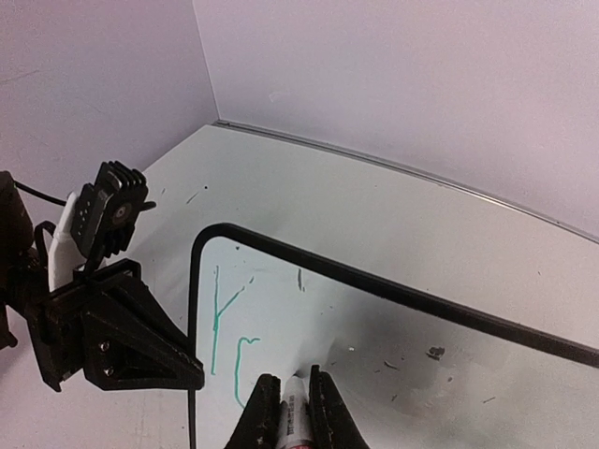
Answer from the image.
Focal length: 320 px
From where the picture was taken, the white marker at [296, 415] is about 2.8 in away.
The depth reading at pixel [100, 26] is 15.2 in.
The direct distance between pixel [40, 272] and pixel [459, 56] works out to 19.4 in.
